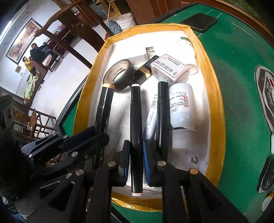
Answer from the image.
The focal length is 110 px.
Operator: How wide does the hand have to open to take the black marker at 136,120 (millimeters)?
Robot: 14 millimeters.
